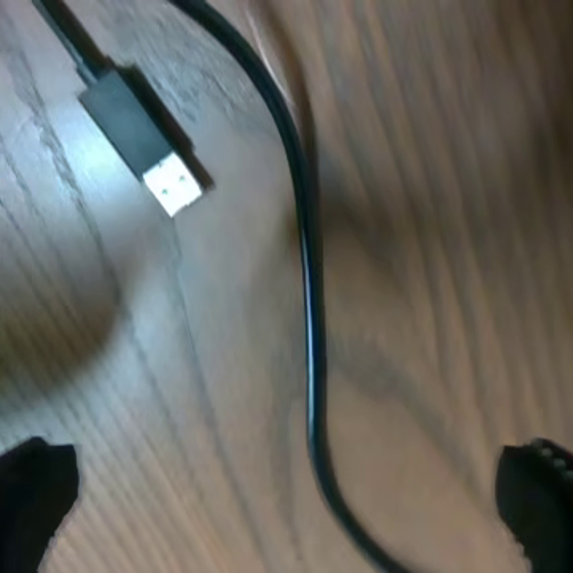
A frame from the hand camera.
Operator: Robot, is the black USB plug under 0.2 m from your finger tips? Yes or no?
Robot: yes
